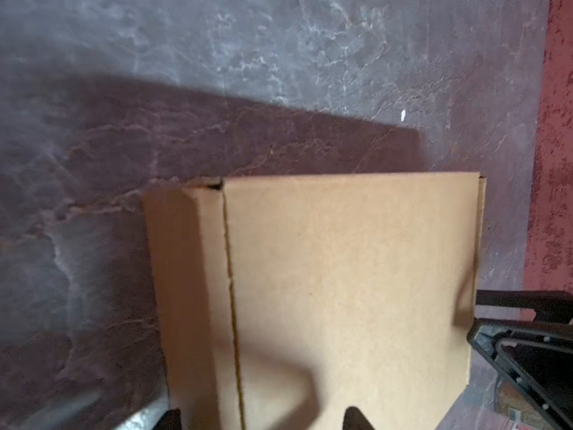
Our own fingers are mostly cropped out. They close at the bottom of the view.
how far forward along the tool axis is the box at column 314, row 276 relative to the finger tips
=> 0.018 m
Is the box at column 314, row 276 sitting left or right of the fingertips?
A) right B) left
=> A)
